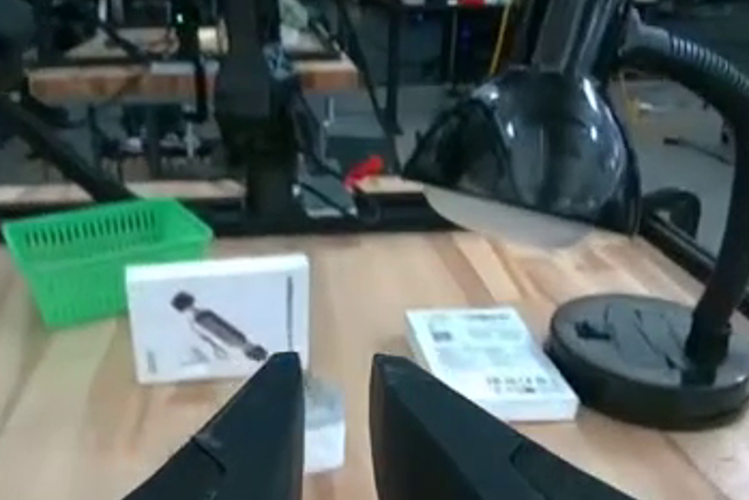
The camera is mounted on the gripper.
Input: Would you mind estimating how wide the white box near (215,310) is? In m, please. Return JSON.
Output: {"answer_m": 0.115}
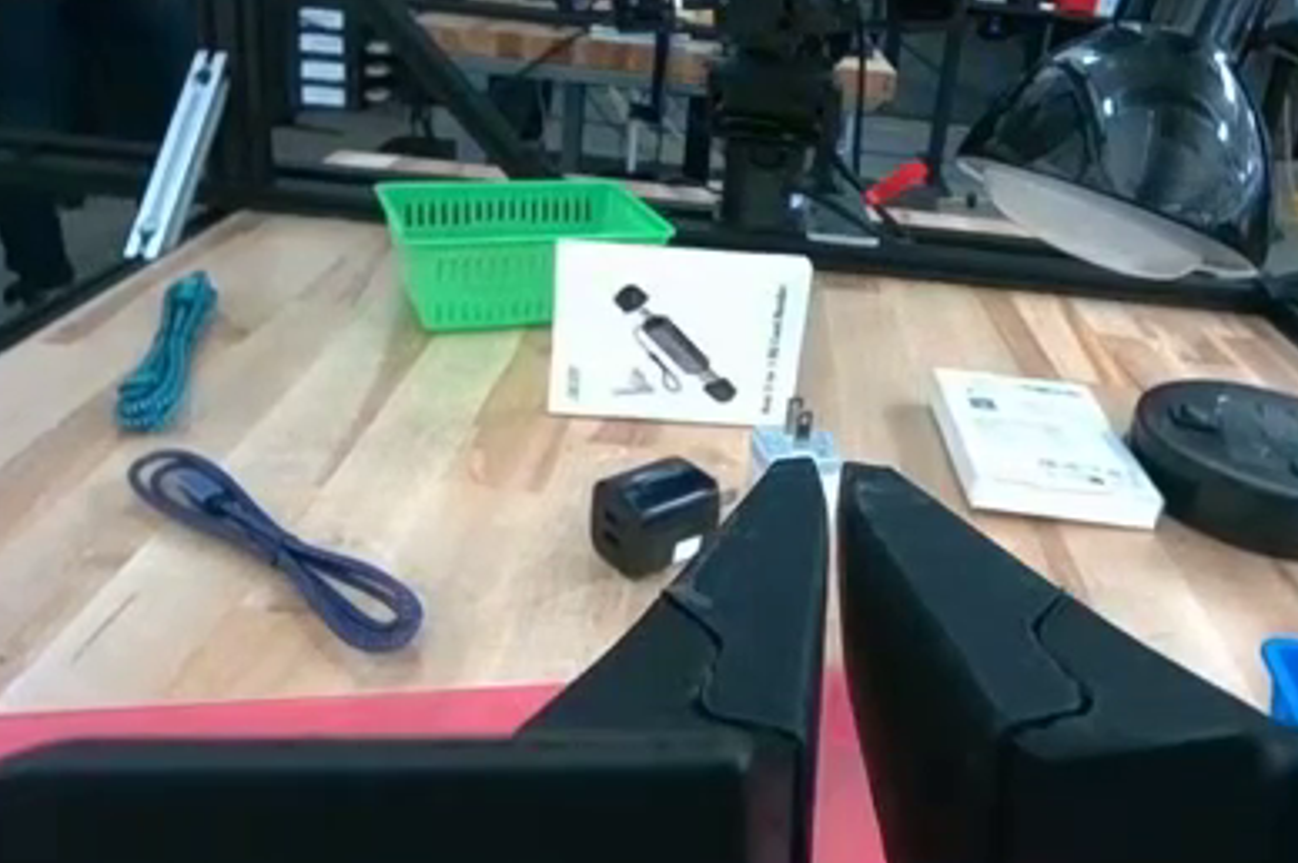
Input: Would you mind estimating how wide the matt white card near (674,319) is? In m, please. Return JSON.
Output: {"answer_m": 0.116}
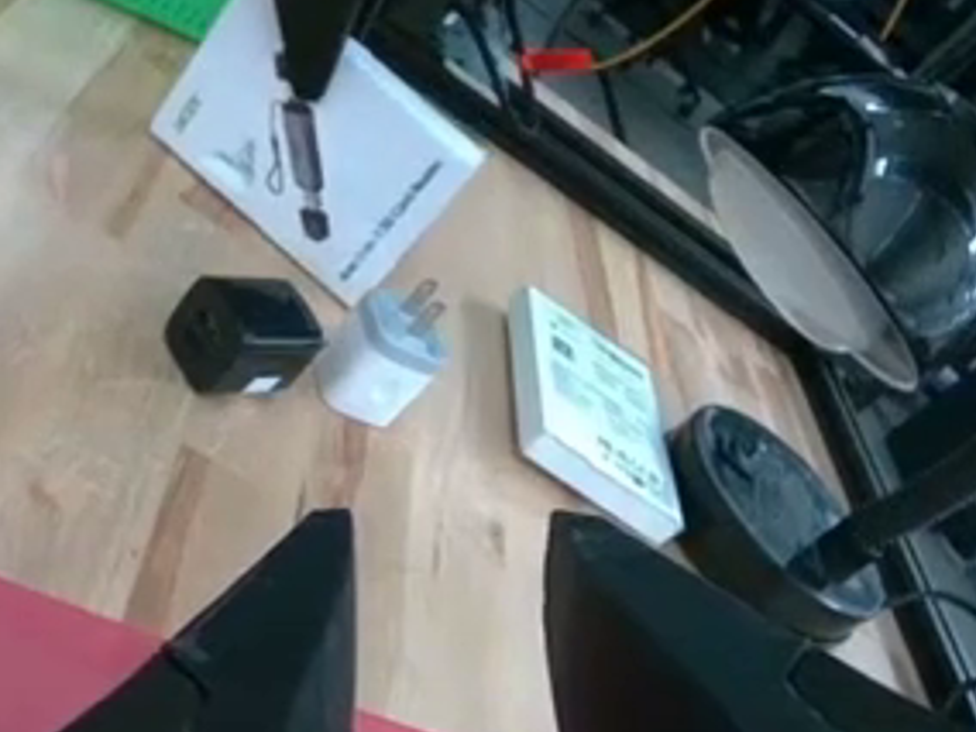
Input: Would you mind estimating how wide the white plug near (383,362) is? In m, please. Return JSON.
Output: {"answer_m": 0.035}
